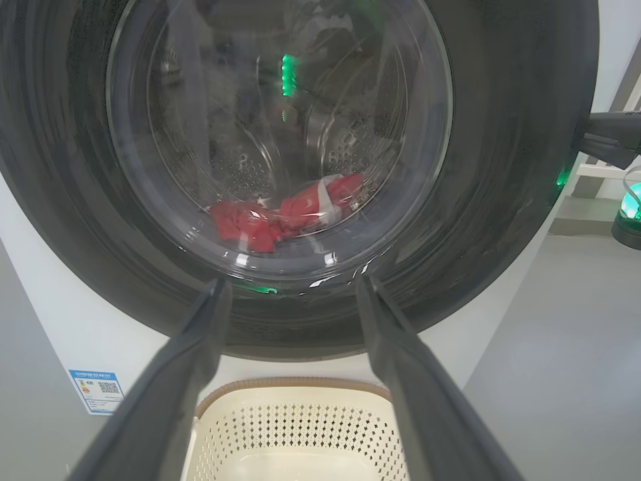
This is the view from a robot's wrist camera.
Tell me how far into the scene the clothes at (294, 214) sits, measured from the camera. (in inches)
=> Estimated at 16.9 inches.
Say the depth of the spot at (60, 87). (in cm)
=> I'd estimate 24.1 centimetres.
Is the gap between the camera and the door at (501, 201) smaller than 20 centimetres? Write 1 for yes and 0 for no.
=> 0
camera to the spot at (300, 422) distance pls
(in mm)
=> I'd estimate 484 millimetres.
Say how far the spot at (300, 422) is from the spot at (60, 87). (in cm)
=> Roughly 50.2 centimetres.
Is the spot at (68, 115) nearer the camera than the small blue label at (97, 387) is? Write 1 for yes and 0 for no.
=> 1
